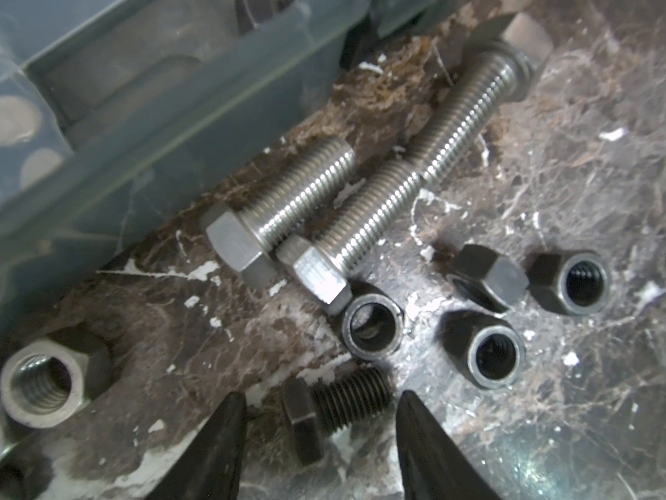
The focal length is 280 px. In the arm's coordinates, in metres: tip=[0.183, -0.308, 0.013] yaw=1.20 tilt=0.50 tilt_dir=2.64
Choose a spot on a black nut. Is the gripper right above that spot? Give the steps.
Black nut: at (571, 278)
Where the gripper would land: (318, 411)
Error right in the picture ≈ 0.092 m
Error up in the picture ≈ 0.041 m
Picture right, in the arm's axes = (cos(yaw), sin(yaw)) = (cos(1.20), sin(1.20)) = (0.362, 0.932)
Picture up, in the arm's axes = (-sin(yaw), cos(yaw)) = (-0.932, 0.362)
Move = error right × picture right + error up × picture up = 0.092 × (0.362, 0.932) + 0.041 × (-0.932, 0.362) = (-0.005, 0.101) m
Target = tip + move = (0.183, -0.308) + (-0.005, 0.101) = (0.178, -0.207) m
Distance to move = √((-0.005)² + 0.101²) = 0.101 m
Lined up (within 0.02 m)? 0.101 ≥ 0.02, so no
